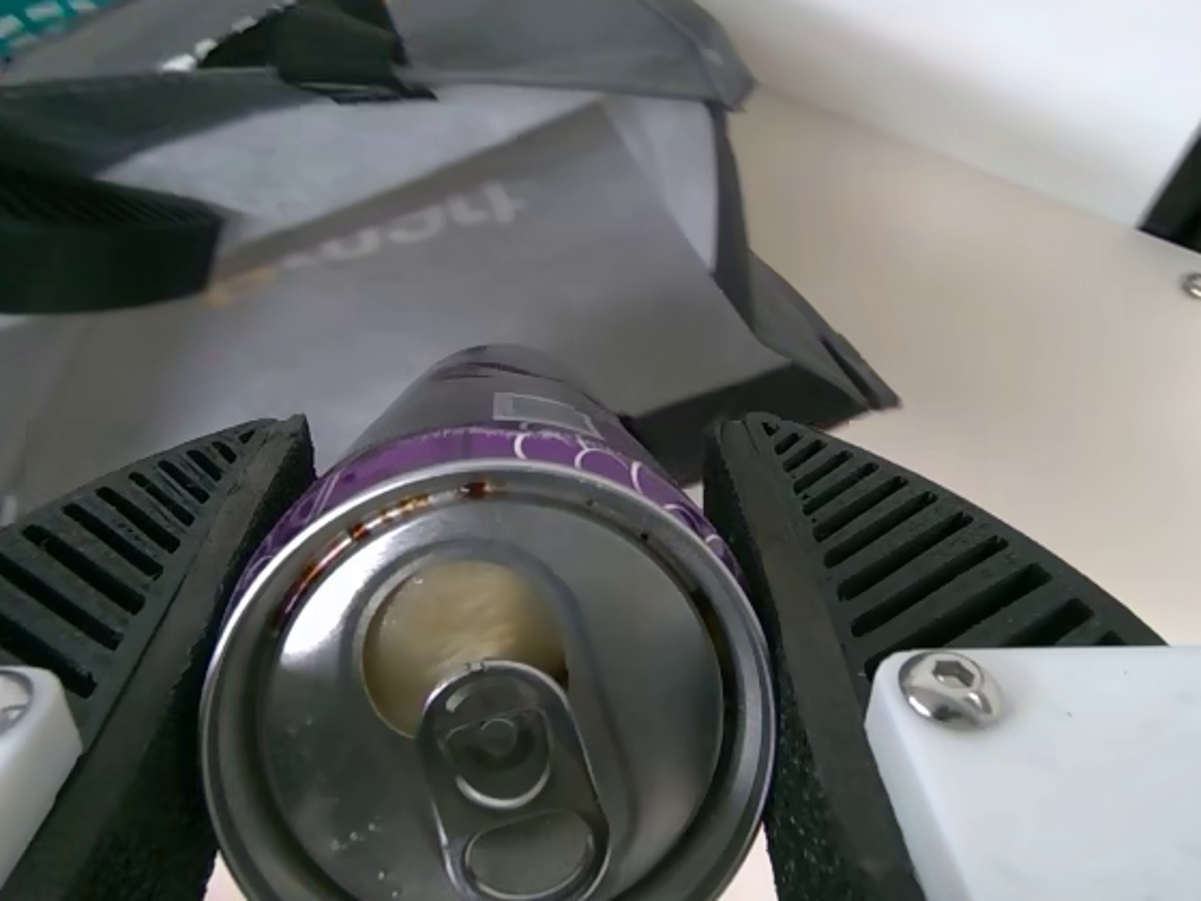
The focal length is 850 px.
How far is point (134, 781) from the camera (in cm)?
6.5
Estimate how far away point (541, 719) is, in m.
0.08
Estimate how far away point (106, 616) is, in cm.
7.8
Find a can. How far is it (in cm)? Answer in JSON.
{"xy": [485, 687], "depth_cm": 7.5}
